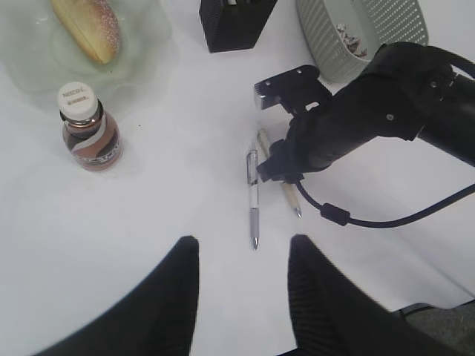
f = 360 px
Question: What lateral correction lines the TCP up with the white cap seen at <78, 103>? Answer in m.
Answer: 0.143m to the left.

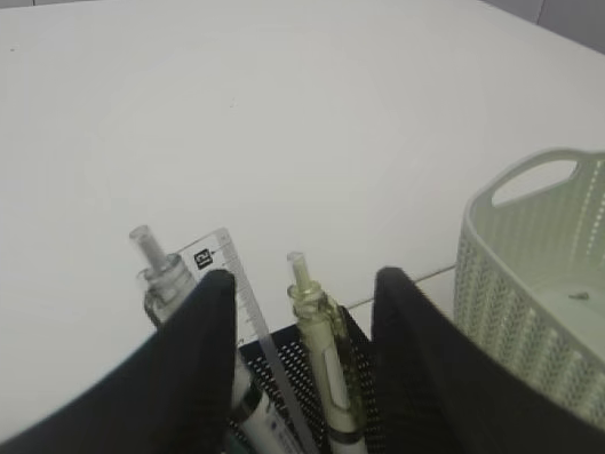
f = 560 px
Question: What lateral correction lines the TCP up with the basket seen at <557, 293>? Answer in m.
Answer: 0.159m to the right.

